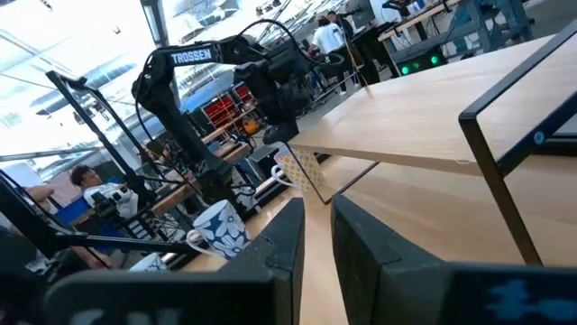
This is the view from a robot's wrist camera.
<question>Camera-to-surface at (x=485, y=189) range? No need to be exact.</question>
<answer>36 cm.</answer>
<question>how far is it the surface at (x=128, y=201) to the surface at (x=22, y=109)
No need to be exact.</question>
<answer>287 cm.</answer>
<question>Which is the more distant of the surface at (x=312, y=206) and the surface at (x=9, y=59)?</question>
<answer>The surface at (x=9, y=59).</answer>
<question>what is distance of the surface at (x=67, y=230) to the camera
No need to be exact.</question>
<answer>66 cm.</answer>
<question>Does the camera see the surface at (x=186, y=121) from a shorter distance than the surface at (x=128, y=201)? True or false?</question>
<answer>True.</answer>
